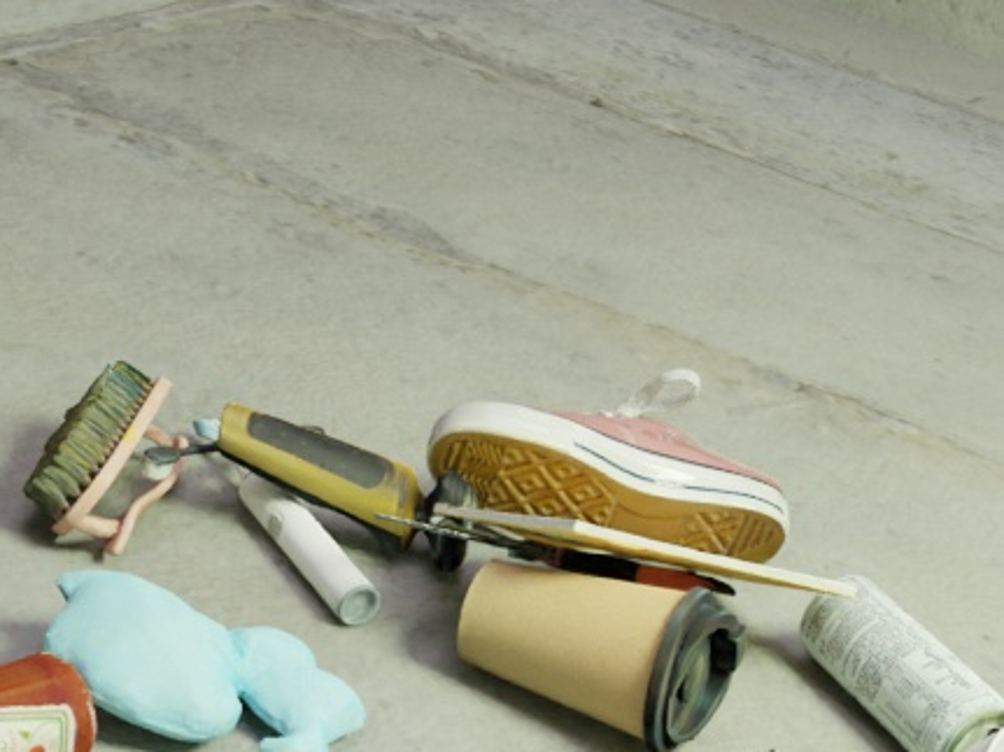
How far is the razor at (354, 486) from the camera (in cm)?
125.9
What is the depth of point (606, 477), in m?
1.300
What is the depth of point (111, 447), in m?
1.210
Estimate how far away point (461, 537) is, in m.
1.216
